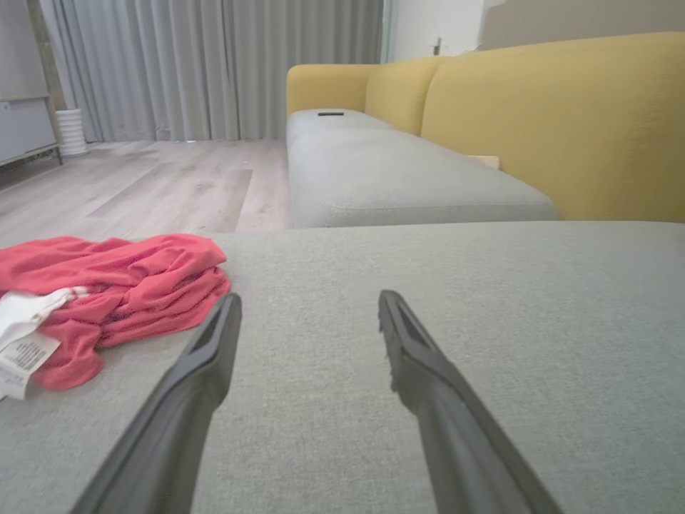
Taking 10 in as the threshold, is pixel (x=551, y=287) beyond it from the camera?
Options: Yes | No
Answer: Yes
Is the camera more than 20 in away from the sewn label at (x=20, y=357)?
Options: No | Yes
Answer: No
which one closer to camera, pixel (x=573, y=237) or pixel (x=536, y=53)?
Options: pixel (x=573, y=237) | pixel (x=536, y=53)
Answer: pixel (x=573, y=237)
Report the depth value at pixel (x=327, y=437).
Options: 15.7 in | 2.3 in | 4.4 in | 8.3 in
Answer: 8.3 in
